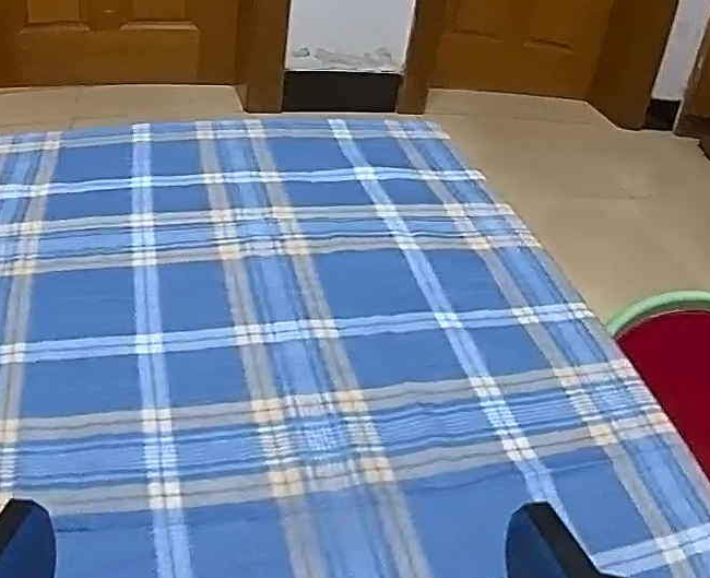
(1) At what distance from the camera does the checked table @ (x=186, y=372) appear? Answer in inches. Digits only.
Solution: 11
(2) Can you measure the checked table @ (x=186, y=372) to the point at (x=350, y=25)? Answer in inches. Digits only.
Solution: 66
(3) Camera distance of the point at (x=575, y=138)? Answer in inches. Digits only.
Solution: 81
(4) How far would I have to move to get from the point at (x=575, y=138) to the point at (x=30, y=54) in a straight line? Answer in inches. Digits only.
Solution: 67
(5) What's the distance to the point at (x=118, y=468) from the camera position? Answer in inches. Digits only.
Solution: 10
